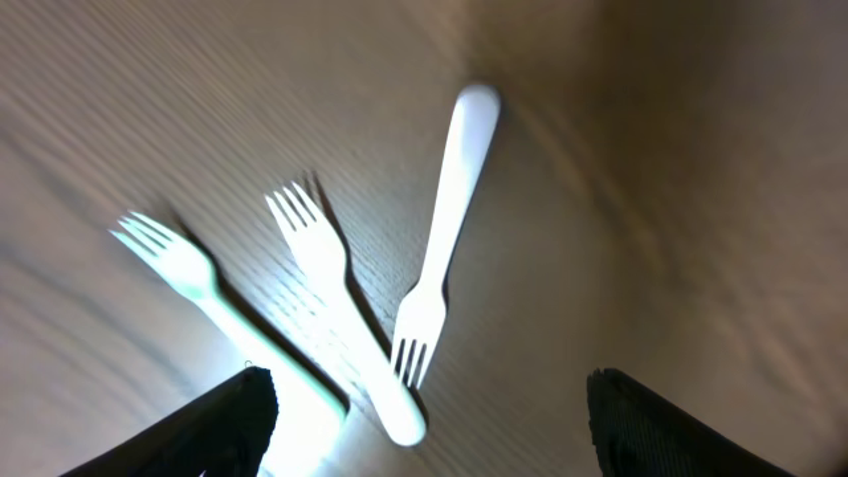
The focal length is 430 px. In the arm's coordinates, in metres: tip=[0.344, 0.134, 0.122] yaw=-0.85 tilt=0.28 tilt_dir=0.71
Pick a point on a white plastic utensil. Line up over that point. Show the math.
White plastic utensil: at (422, 312)
Where the gripper would land: (424, 258)
Error right in the image ≈ -0.001 m
Error up in the image ≈ -0.030 m
Image right, in the arm's axes = (cos(yaw), sin(yaw)) = (cos(-0.85), sin(-0.85)) = (0.660, -0.751)
Image up, in the arm's axes = (-sin(yaw), cos(yaw)) = (0.751, 0.660)
Move = error right × image right + error up × image up = -0.001 × (0.660, -0.751) + (-0.030) × (0.751, 0.660) = (-0.023, -0.019) m
Target = tip + move = (0.344, 0.134) + (-0.023, -0.019) = (0.321, 0.115) m
Distance to move = √((-0.023)² + (-0.019)²) = 0.030 m
Already lined up (within 0.02 m)? 0.030 ≥ 0.02, so no
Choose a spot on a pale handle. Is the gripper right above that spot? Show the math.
Pale handle: at (475, 110)
Where the gripper would land: (424, 258)
Error right in the image ≈ 0.024 m
Error up in the image ≈ 0.076 m
Image right, in the arm's axes = (cos(yaw), sin(yaw)) = (cos(-0.85), sin(-0.85)) = (0.660, -0.751)
Image up, in the arm's axes = (-sin(yaw), cos(yaw)) = (0.751, 0.660)
Move = error right × image right + error up × image up = 0.024 × (0.660, -0.751) + 0.076 × (0.751, 0.660) = (0.073, 0.032) m
Target = tip + move = (0.344, 0.134) + (0.073, 0.032) = (0.417, 0.166) m
Distance to move = √(0.073² + 0.032²) = 0.080 m
Lined up (within 0.02 m)? 0.080 ≥ 0.02, so no
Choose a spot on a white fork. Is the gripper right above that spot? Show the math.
White fork: at (313, 240)
Where the gripper would land: (424, 258)
Error right in the image ≈ -0.059 m
Error up in the image ≈ 0.009 m
Image right, in the arm's axes = (cos(yaw), sin(yaw)) = (cos(-0.85), sin(-0.85)) = (0.660, -0.751)
Image up, in the arm's axes = (-sin(yaw), cos(yaw)) = (0.751, 0.660)
Move = error right × image right + error up × image up = -0.059 × (0.660, -0.751) + 0.009 × (0.751, 0.660) = (-0.032, 0.050) m
Target = tip + move = (0.344, 0.134) + (-0.032, 0.050) = (0.312, 0.184) m
Distance to move = √((-0.032)² + 0.050²) = 0.059 m
Lined up (within 0.02 m)? 0.059 ≥ 0.02, so no
